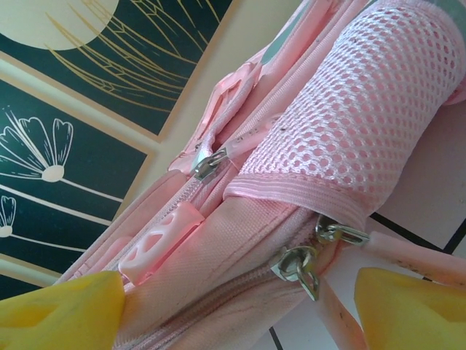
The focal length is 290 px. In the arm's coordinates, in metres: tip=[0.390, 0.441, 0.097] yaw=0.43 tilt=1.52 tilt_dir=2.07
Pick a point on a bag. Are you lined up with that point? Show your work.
Bag: at (230, 266)
Going straight down, the gripper lands at: (281, 303)
Error right in the picture ≈ 0.001 m
Error up in the picture ≈ 0.006 m
Picture right, in the arm's axes = (cos(yaw), sin(yaw)) = (cos(0.43), sin(0.43)) = (0.909, 0.417)
Picture up, in the arm's axes = (-sin(yaw), cos(yaw)) = (-0.417, 0.909)
Move = error right × picture right + error up × picture up = 0.001 × (0.909, 0.417) + 0.006 × (-0.417, 0.909) = (-0.002, 0.006) m
Target = tip + move = (0.390, 0.441) + (-0.002, 0.006) = (0.388, 0.447) m
Distance to move = √((-0.002)² + 0.006²) = 0.006 m
Lined up (within 0.02 m)? 0.006 < 0.02, so yes
